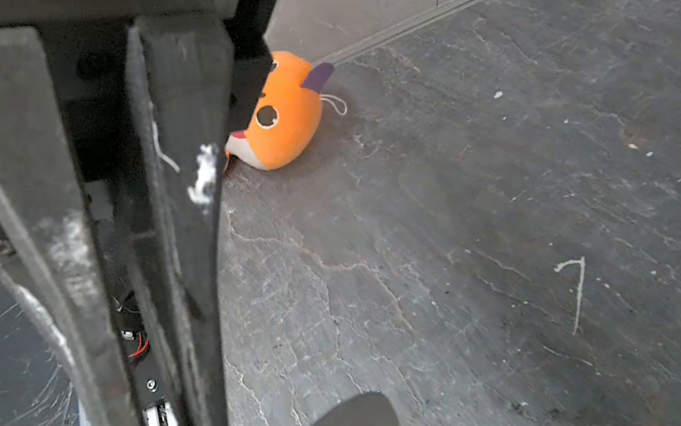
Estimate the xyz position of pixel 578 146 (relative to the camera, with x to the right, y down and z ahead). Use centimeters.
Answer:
(21.3, -5.6, 56.9)

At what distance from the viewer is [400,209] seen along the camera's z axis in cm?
54.5

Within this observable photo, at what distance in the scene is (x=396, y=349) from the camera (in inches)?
18.10

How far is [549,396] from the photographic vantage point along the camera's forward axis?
1.411 ft

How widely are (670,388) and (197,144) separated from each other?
43.9cm

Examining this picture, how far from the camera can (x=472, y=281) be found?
0.492 m

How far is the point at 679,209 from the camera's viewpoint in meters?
0.516

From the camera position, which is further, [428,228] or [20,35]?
[428,228]

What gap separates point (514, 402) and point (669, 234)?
0.626 feet

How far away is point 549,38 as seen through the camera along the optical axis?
0.663 metres

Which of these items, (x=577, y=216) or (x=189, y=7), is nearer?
(x=189, y=7)

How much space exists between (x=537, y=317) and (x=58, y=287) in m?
0.445

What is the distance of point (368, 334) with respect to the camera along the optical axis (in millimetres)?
469

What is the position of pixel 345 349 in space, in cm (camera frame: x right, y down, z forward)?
(0.0, 11.4, 46.3)

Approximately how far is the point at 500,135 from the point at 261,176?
9.86 inches

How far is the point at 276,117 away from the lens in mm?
536

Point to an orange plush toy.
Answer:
[276,113]

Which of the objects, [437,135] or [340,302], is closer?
[340,302]
